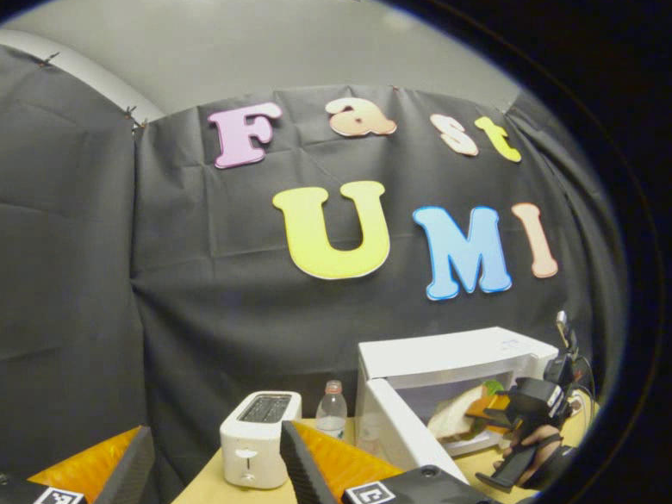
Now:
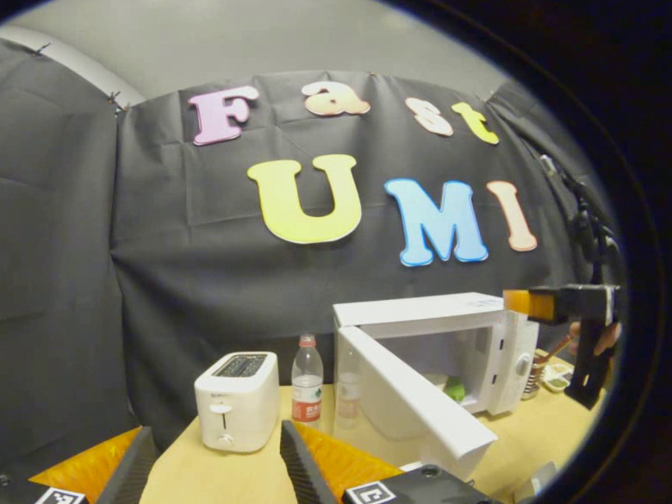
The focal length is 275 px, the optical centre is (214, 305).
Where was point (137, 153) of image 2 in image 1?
[157, 176]
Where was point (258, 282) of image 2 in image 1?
[284, 317]
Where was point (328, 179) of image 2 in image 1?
[356, 209]
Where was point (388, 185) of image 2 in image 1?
[416, 214]
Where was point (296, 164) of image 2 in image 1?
[323, 192]
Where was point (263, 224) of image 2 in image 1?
[289, 258]
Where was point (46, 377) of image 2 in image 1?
[68, 411]
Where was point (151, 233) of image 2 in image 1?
[173, 262]
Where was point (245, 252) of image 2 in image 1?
[271, 286]
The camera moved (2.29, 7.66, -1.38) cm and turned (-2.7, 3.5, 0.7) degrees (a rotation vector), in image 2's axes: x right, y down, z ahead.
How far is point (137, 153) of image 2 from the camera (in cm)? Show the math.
In image 1: (157, 176)
Lens distortion: too large to triangulate
Estimated depth ≈ 89.9 cm
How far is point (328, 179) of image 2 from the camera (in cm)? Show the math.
In image 1: (356, 209)
Lens distortion: too large to triangulate
Estimated depth ≈ 72.5 cm
